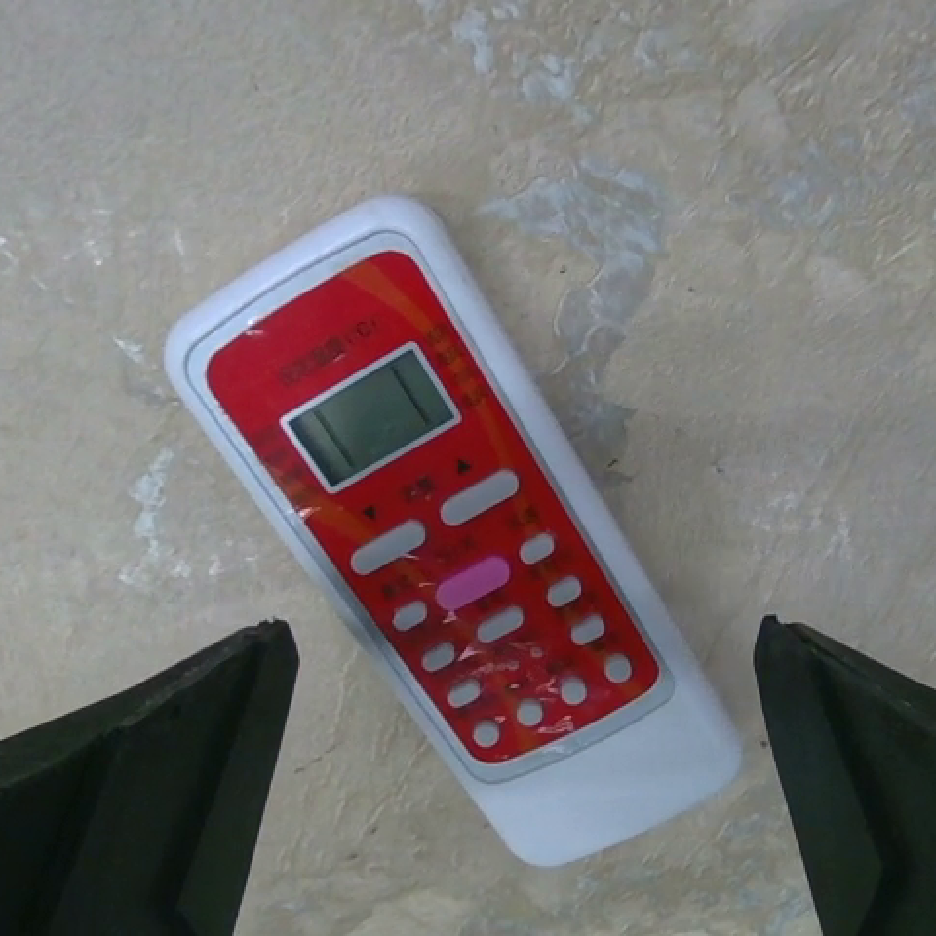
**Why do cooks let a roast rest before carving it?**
Resting helps the meat hold on to its juices when it is cut.

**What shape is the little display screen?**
The display screen is rectangular.

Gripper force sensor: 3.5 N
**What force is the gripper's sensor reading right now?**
3.5 N

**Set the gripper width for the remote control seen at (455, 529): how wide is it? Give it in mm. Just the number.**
53

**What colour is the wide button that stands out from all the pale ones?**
The button that stands out is pink.

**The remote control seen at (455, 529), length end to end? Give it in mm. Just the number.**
132

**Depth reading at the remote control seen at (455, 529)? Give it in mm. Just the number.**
151

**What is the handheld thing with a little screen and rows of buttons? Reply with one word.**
Remote

